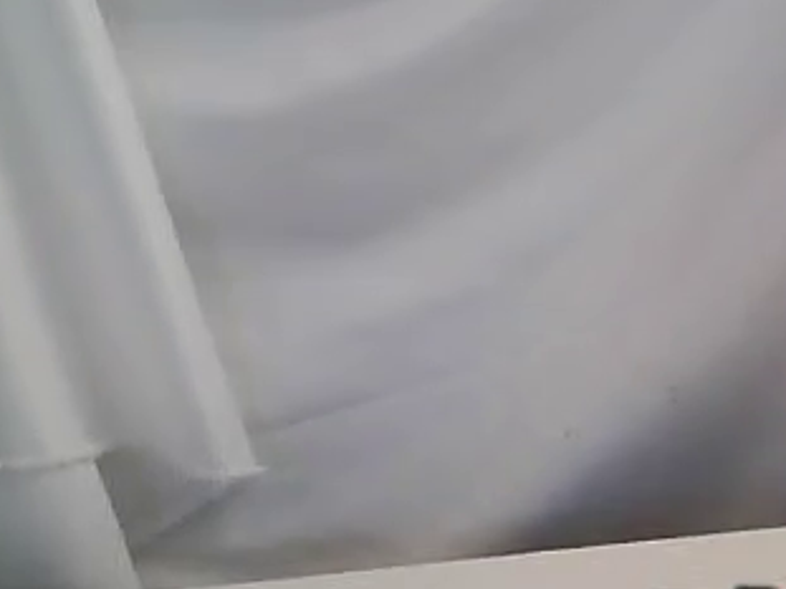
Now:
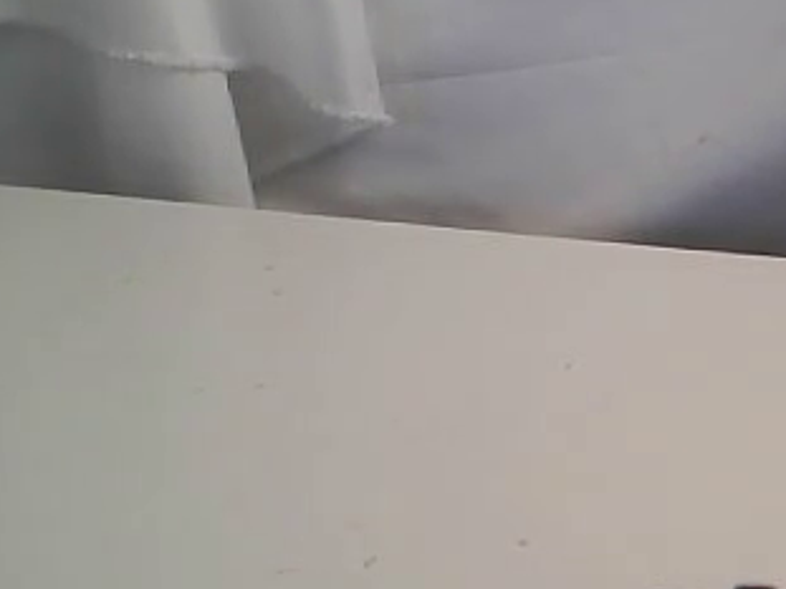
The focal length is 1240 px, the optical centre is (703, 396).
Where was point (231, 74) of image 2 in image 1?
[99, 460]
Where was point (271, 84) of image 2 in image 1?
[140, 458]
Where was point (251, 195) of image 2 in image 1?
[132, 574]
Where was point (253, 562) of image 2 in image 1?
out of view
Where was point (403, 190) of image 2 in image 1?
[283, 533]
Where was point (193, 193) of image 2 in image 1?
[73, 588]
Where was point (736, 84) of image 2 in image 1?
[587, 380]
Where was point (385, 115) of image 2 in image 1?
[256, 465]
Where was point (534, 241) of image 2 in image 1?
[417, 569]
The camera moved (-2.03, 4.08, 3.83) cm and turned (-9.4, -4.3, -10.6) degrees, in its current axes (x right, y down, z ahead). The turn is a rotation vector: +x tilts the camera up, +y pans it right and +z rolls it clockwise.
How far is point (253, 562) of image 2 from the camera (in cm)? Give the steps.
Match in image 1: out of view, so can't triangulate
Depth by eye ≈ 43.5 cm
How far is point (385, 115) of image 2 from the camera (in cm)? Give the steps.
Match in image 1: (256, 465)
Lens distortion: small
Without the rotation = (256, 465) rotated by (9.4, 4.3, 10.6) degrees = (368, 189)
Parallax in y = 189 - 115 = 74 px
Pixels from centre = 189 - 396 = -207 px
Depth = (focal length * move down - pixels from centre * move ahead) / parallax = (1240 * 4.08 - (-207) * 3.83) / 74 = (5059.2 - (-792.81)) / 74 = 5852.01 / 74 = 79.1 cm
